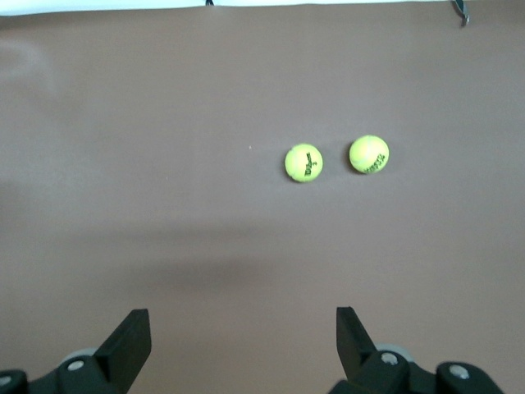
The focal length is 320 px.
1. In the left-right direction, how far is the tennis ball @ <303, 162> from the fingers (cm)?
right 8 cm
2. Along the gripper's pointing direction, would the tennis ball @ <303, 162> lie beyond a 20 cm advance? (Y/N)
Y
